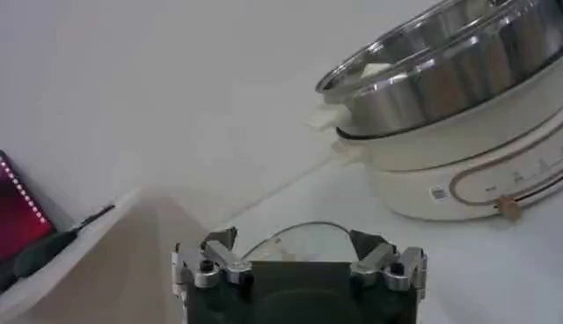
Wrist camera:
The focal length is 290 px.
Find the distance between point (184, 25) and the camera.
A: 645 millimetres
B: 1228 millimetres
A
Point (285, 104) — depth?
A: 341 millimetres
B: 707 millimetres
B
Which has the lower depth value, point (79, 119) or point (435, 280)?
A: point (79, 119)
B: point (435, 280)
B
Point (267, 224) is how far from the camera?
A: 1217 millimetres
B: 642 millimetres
B
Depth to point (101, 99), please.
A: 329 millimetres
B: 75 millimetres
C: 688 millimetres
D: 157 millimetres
C
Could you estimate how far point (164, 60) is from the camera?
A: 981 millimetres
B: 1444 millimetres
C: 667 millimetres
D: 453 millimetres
C
